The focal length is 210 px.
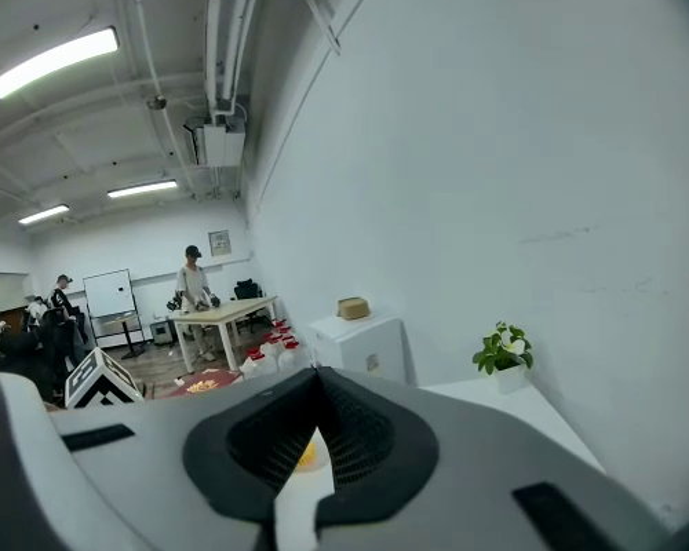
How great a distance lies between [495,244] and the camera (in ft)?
1.53

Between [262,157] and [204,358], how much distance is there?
9.605 feet

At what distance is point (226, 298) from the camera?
4.14 metres

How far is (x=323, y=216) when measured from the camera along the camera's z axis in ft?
3.97

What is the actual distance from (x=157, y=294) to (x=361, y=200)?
472.1 centimetres

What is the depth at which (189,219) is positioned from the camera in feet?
12.19

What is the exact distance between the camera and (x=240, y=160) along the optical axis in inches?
103.88

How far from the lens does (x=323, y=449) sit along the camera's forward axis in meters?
0.33

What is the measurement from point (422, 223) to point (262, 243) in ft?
9.37

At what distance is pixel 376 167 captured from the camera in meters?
0.75

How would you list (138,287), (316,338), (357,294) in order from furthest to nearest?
(138,287) → (357,294) → (316,338)

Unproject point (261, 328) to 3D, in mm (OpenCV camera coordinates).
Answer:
(-1540, 1014, 3649)

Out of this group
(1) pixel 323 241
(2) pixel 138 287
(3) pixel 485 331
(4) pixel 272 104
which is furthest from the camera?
(2) pixel 138 287

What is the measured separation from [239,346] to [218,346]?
36.3cm

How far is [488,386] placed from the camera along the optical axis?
408mm

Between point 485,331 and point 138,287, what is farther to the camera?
point 138,287

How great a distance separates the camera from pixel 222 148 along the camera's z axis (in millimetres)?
2195

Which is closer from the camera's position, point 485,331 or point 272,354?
point 485,331

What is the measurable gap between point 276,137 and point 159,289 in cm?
400.5

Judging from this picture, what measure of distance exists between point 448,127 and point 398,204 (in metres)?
0.30

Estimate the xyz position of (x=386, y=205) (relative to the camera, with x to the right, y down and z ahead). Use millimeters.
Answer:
(163, -262, 762)

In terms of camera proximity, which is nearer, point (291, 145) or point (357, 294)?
point (357, 294)

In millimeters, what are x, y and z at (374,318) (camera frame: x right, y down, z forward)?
(116, 168, 805)
